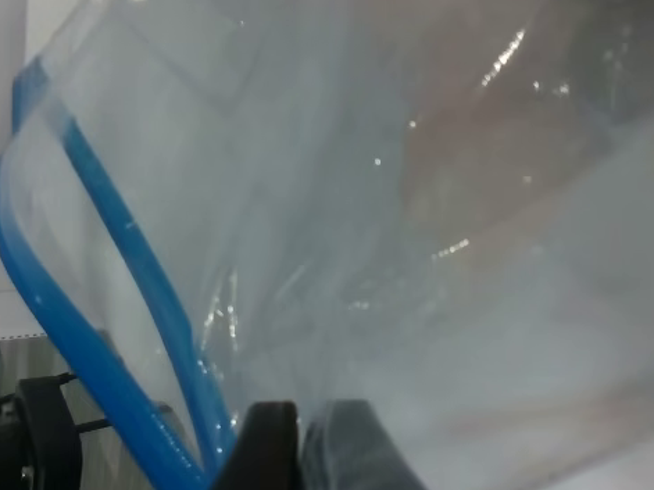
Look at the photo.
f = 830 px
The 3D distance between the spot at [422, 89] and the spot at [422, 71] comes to 0.7 centimeters.
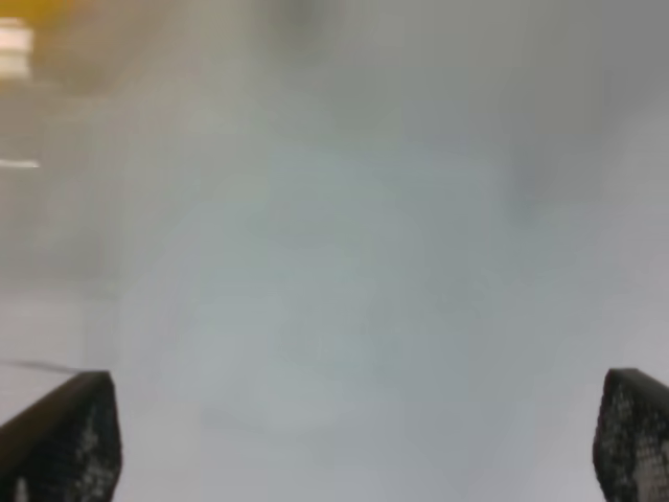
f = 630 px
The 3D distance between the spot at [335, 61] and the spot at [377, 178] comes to 3.8 centimeters.
